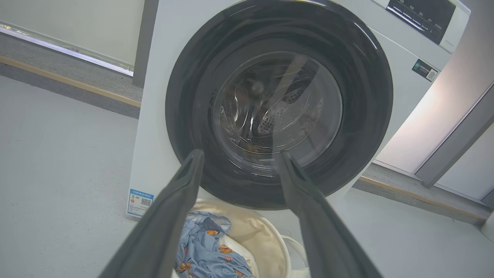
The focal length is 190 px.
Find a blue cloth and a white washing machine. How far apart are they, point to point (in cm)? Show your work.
Blue cloth: at (208, 260), depth ≈ 41.1 cm
White washing machine: at (299, 77), depth ≈ 41.7 cm
Difference in the image plane ≈ 44.3 cm
Depth difference = 41.7 − 41.1 = 0.6 cm
Total distance = √(difference in the image plane² + depth difference²) = √(44.3² + 0.6²) = 44.3 cm
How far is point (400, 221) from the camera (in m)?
1.247
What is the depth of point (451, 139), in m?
1.393
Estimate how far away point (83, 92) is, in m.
1.054
